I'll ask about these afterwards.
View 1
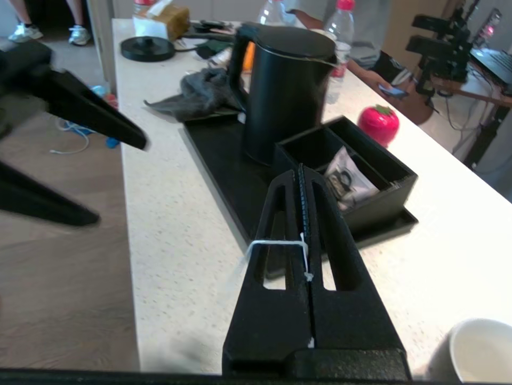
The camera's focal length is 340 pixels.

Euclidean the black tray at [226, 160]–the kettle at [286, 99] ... 14 cm
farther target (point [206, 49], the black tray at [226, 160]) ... point [206, 49]
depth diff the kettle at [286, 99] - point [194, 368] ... 18 cm
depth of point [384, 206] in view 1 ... 43 cm
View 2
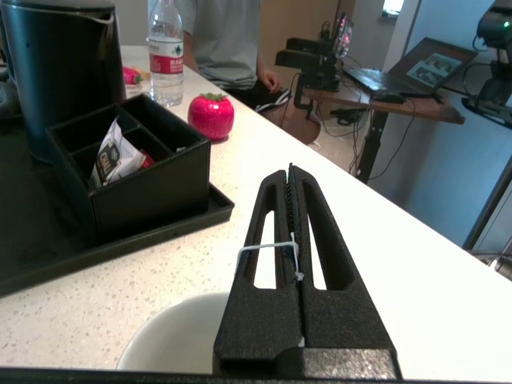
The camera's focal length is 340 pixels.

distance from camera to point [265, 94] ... 141 cm
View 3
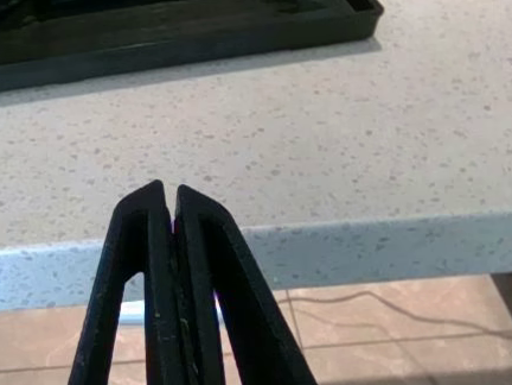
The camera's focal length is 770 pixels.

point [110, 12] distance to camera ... 48 cm
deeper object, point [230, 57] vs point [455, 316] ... point [455, 316]
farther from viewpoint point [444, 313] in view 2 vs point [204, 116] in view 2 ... point [204, 116] in view 2
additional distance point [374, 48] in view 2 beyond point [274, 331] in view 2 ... 337 cm
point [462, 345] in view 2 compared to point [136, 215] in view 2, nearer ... point [462, 345] in view 2
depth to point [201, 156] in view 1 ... 55 cm
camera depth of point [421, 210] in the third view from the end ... 52 cm
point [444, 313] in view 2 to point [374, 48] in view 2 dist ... 366 cm
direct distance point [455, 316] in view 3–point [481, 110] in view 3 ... 106 cm
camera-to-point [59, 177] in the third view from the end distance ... 179 cm
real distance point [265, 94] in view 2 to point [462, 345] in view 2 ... 127 cm
